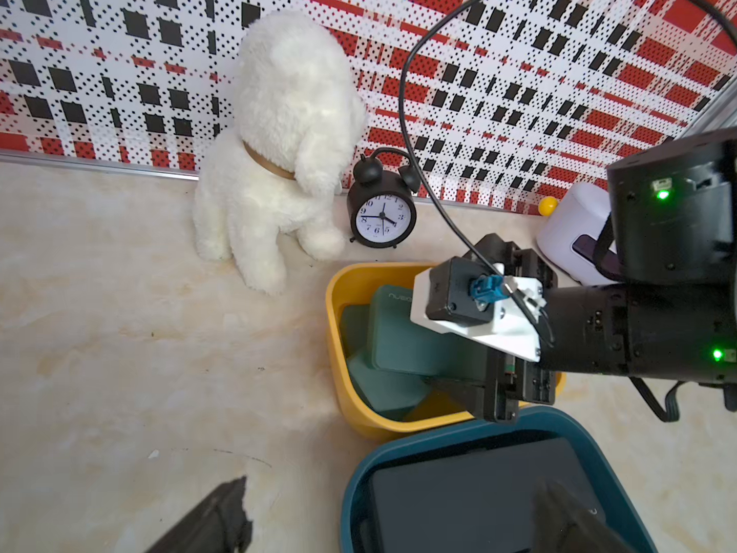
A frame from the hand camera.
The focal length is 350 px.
Prompt: Measure how far the black case at x=464, y=511 is from the gripper's fingertips.
Response: 18.9 cm

